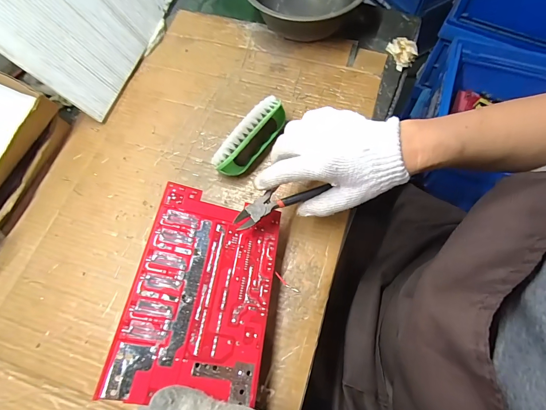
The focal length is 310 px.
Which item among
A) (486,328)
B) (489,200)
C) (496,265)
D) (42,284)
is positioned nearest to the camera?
(486,328)

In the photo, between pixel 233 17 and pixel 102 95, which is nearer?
pixel 102 95

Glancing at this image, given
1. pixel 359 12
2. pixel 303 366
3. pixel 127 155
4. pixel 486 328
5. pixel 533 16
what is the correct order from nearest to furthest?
pixel 486 328
pixel 303 366
pixel 127 155
pixel 359 12
pixel 533 16

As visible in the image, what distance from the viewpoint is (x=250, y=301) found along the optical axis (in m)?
0.304

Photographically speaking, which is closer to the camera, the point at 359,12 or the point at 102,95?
the point at 102,95

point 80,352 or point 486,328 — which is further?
point 80,352

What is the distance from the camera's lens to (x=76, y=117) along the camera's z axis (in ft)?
1.500

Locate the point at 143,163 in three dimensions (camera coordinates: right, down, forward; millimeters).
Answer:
(-174, -55, 422)

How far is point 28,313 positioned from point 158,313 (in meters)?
0.191

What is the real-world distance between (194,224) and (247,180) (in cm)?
11.2

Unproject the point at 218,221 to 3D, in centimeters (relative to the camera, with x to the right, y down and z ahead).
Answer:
(-5.8, 1.8, 32.8)

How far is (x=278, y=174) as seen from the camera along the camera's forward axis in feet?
0.968

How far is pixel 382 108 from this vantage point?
43.4 centimetres

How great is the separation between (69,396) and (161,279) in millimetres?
167

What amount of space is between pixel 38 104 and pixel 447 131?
1.532 ft

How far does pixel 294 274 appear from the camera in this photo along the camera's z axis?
13.88 inches

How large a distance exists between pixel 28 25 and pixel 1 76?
0.075 meters

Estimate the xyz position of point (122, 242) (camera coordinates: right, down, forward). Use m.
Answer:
(-0.183, 0.046, 0.379)

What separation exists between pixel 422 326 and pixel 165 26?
1.832 ft

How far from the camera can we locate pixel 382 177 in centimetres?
27.9

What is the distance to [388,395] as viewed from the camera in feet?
1.177

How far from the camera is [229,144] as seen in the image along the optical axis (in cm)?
36.8

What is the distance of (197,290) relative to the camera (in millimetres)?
292
